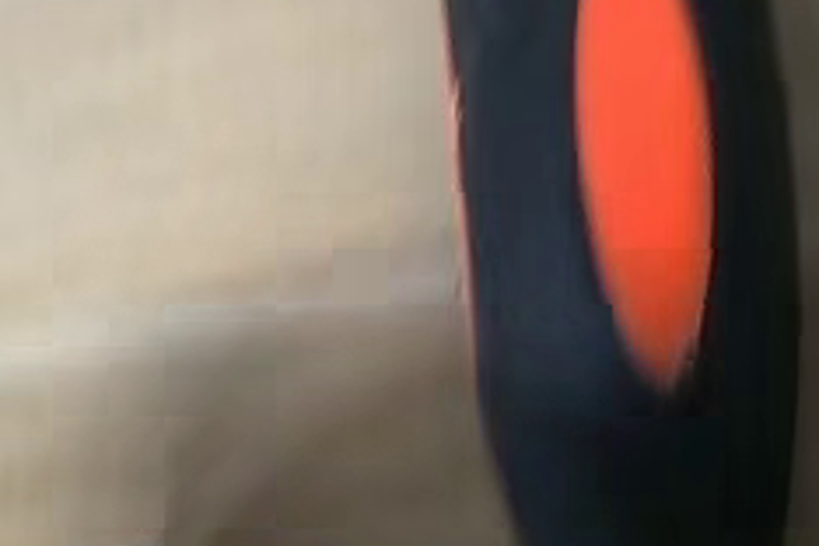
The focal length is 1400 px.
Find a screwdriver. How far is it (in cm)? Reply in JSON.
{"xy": [621, 113], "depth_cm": 9.5}
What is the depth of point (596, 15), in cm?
9.5
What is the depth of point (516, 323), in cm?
9.9
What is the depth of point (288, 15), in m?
0.12
